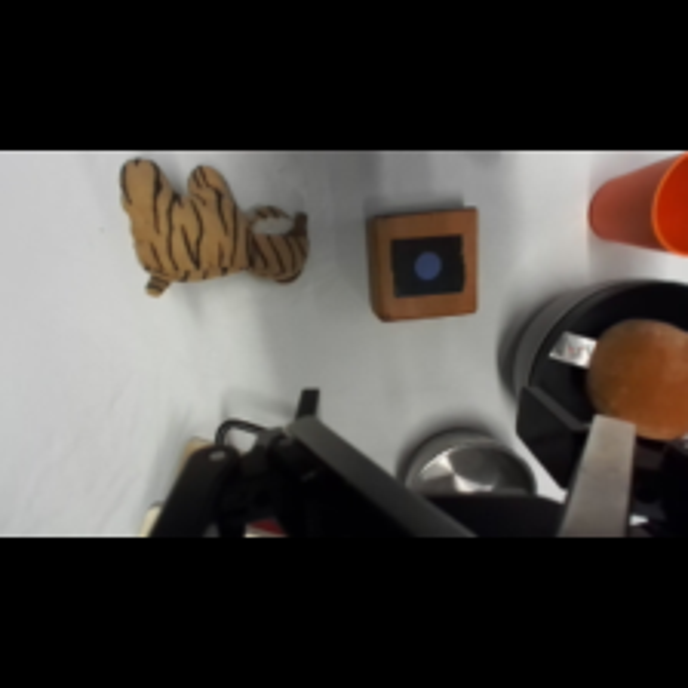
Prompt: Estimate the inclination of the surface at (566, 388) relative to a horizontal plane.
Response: 3°

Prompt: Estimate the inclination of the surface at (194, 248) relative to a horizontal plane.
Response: 20°

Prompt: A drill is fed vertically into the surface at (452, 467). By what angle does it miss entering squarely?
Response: 3°

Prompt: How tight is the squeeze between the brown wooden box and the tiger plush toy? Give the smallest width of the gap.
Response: 5 cm

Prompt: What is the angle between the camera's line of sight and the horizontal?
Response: 74°

